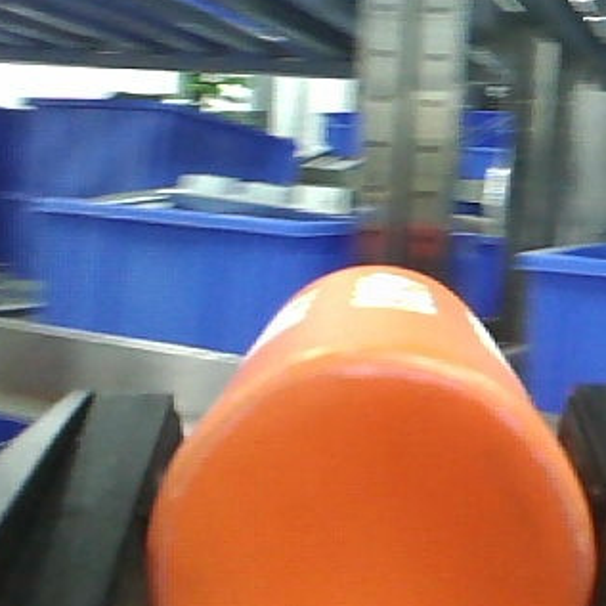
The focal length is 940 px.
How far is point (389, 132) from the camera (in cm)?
105.9
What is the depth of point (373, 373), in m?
0.095
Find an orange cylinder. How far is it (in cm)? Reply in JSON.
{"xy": [369, 517], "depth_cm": 9.3}
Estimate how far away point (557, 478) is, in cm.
9.2
